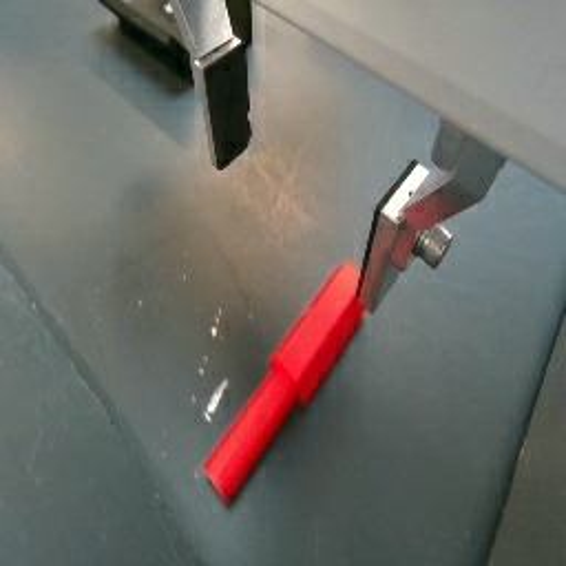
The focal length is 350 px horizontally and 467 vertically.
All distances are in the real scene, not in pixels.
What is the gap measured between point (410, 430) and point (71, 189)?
0.757 feet

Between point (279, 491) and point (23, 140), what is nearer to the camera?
point (279, 491)

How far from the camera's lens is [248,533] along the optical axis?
5.52 inches

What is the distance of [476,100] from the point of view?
0.06 metres

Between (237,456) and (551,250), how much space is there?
20.4cm

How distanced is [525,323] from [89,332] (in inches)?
9.11

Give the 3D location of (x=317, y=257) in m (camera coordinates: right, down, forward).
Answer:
(0.024, -0.011, 0.202)

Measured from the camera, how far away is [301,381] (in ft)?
0.49

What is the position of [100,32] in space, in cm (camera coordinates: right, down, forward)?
(-16.3, -17.4, 31.6)

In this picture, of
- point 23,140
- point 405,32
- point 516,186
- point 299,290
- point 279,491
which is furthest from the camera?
point 23,140

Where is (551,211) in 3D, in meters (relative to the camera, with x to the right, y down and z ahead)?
(0.176, -0.034, 0.219)

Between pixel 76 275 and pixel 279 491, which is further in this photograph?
pixel 76 275

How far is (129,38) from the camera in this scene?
0.31 m

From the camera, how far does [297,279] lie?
0.20 meters

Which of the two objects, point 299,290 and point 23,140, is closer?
point 299,290

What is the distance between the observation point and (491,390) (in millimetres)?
167

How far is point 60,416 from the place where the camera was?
14.1 cm

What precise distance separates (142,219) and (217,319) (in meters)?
0.07

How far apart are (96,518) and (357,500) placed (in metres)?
0.10

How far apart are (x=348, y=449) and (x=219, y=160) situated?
0.12 m

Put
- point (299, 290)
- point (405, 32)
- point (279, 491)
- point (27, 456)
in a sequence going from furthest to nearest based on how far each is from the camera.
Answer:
point (299, 290) → point (279, 491) → point (27, 456) → point (405, 32)

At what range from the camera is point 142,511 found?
0.13 meters

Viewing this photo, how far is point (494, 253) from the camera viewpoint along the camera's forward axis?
204mm
